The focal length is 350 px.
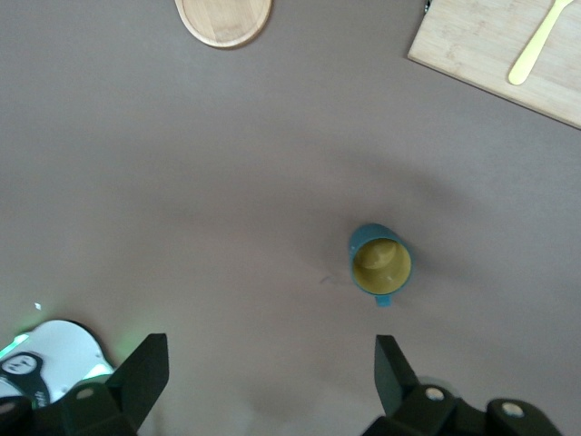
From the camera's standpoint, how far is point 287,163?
54.0 centimetres

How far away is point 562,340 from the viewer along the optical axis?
21.79 inches

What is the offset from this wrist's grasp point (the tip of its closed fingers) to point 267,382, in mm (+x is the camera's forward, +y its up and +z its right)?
(455, -222, -36)

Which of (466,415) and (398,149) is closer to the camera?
(466,415)

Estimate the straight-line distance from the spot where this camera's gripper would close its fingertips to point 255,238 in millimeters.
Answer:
409

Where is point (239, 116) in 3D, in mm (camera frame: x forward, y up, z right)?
(533, 159, -82)

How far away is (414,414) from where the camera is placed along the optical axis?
3.75 inches

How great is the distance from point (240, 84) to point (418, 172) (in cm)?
29.6

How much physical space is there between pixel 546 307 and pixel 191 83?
65.0 centimetres

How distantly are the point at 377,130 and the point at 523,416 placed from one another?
0.47m

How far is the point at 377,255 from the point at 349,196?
10.0 centimetres

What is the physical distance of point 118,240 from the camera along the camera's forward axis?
593 mm

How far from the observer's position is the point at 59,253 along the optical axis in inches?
23.97

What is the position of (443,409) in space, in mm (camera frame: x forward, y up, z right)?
(98, -52, 42)

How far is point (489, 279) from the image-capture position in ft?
1.79

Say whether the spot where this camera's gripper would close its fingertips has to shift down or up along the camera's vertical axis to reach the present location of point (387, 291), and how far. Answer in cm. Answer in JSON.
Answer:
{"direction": "down", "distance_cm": 3.1}

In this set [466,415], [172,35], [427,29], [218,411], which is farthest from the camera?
[218,411]

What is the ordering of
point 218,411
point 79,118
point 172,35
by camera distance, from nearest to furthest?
point 172,35 < point 79,118 < point 218,411

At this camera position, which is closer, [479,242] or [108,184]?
[479,242]

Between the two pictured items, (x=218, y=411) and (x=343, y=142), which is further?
(x=218, y=411)

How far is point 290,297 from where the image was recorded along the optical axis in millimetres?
584

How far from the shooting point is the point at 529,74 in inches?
18.49

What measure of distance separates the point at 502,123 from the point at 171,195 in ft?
1.68

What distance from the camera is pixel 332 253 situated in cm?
56.2

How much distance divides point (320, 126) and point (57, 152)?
1.411ft

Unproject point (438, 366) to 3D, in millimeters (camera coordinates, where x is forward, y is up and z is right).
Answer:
(583, -241, 241)

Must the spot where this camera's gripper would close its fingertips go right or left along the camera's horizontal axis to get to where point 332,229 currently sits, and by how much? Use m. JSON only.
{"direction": "right", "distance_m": 0.072}
